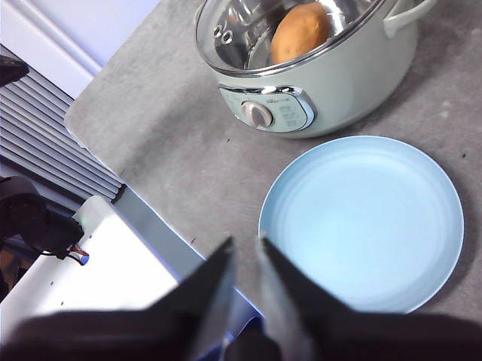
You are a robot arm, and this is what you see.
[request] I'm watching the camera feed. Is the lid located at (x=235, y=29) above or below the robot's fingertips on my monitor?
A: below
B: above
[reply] B
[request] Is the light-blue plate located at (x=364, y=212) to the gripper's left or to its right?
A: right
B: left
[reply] A
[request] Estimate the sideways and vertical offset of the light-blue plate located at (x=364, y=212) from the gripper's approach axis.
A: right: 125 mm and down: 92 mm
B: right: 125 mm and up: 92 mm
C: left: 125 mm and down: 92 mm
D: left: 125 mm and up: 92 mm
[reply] A
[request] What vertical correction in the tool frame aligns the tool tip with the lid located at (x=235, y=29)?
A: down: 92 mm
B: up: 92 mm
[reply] B
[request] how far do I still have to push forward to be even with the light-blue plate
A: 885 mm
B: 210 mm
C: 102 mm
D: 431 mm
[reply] B
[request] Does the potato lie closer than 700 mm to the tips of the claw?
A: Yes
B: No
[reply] A
